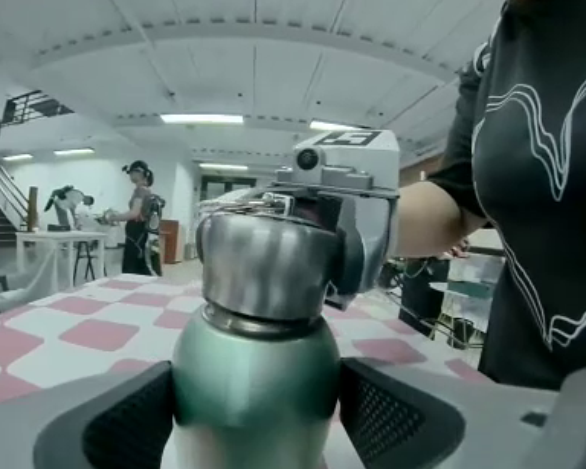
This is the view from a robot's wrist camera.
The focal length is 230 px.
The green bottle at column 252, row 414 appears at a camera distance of 0.2 feet.
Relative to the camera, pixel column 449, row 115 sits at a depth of 9.9 feet.
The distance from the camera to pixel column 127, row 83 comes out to 7.8 feet.
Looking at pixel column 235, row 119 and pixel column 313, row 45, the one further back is pixel column 235, row 119.
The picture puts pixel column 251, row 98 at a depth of 10.3 feet.
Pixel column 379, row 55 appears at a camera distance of 6.4 feet.
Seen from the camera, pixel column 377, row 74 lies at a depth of 8.0 feet.
